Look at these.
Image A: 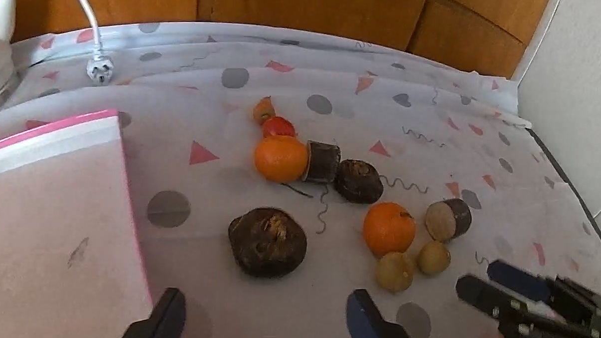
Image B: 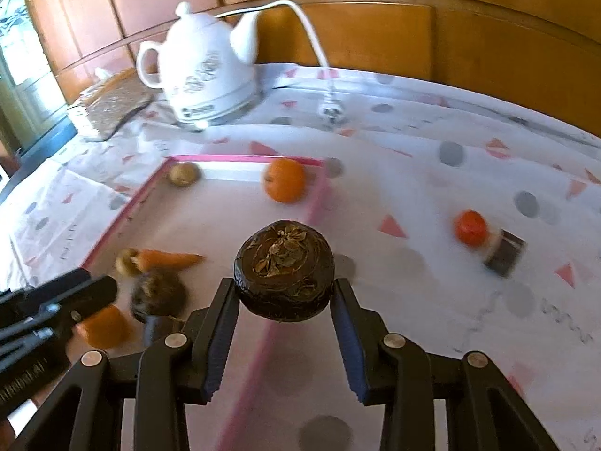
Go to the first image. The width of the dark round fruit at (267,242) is 4.6 centimetres.
